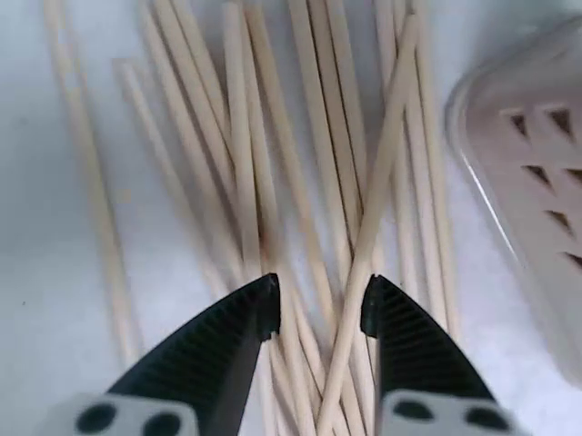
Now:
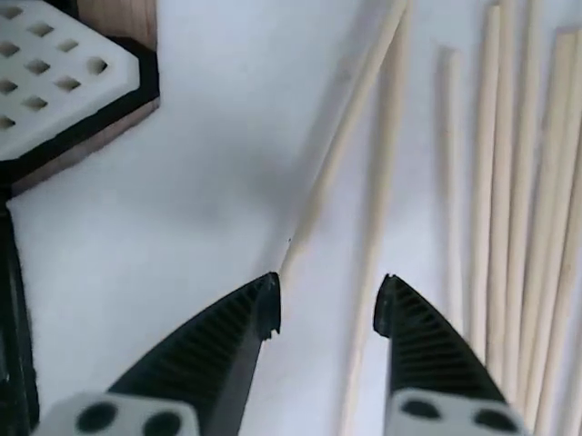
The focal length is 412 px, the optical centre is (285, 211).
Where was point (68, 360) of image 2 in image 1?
out of view
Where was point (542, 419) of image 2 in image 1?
hidden
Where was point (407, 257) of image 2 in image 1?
[195, 279]
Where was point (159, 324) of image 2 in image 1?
out of view
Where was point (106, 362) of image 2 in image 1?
out of view
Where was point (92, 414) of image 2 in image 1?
on the gripper
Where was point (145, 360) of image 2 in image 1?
on the gripper
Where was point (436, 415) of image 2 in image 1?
on the gripper
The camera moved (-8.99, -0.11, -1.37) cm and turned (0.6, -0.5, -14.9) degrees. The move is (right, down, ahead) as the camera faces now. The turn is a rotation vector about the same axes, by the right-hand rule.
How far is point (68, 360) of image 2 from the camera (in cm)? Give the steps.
In image 1: out of view, so can't triangulate
Depth ≈ 16.4 cm
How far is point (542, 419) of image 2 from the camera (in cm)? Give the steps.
In image 1: hidden, so can't triangulate
Depth ≈ 19.5 cm
